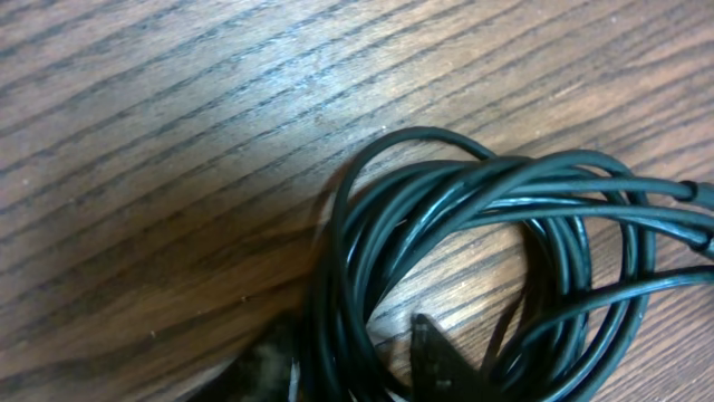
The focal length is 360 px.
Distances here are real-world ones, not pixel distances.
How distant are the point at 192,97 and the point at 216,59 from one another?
0.012 metres

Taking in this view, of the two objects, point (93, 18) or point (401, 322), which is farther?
point (401, 322)

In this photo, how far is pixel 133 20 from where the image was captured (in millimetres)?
89

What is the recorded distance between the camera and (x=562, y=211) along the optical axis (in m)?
0.104

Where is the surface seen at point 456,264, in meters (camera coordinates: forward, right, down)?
(0.117, 0.032, 0.020)

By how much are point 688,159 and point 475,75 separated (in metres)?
0.098

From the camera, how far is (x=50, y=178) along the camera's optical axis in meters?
0.087

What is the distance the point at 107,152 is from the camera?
9.0cm

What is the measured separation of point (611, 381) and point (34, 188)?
19.7 centimetres

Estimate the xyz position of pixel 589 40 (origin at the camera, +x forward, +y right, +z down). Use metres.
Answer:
(0.124, 0.080, -0.056)

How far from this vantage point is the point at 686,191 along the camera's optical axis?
4.30 inches

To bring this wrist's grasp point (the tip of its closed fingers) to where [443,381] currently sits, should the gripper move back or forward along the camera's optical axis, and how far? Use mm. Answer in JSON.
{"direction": "back", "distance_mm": 33}

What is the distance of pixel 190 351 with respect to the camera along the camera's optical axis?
0.098 meters

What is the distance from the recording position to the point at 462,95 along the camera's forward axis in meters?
0.113

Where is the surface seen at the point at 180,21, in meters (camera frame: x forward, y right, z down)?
(0.092, -0.045, -0.046)

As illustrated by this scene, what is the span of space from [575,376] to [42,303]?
0.479ft

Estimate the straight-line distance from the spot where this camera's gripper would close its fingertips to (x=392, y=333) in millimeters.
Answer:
22

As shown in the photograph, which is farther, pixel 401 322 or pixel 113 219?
pixel 401 322

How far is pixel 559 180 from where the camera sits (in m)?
0.102

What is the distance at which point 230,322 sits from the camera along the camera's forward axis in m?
0.100

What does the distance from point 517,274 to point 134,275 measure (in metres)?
0.116

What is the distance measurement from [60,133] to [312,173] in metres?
0.062

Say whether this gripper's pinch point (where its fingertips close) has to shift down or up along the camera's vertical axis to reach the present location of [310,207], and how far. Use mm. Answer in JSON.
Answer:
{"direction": "up", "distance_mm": 32}

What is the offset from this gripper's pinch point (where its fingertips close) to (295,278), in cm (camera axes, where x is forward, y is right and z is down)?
(0.9, -1.7, -1.2)
